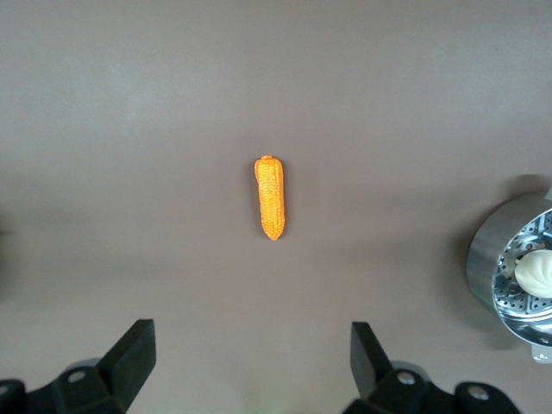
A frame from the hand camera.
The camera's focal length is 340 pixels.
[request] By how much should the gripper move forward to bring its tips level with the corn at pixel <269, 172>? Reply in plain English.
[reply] 34.9cm or so.
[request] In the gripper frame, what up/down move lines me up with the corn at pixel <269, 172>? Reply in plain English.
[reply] Move 7.4cm up.
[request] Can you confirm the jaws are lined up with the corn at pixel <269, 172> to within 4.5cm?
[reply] Nope
